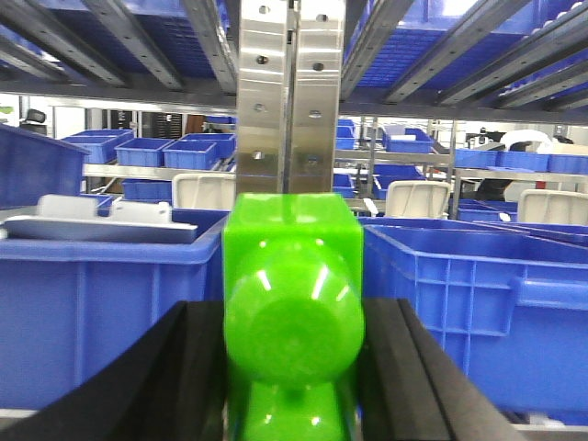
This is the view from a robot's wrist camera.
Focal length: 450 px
measured distance the bright green block @ (291, 277) to the spot at (438, 205) (inches): 112
viewer distance to the spot at (265, 412) (inches): 4
depth to the bright green block @ (291, 277) (inches): 3
distance from camera to the spot at (352, 322) (inches): 3
more remote of the spot at (42, 296) and the spot at (458, 81): spot at (458, 81)
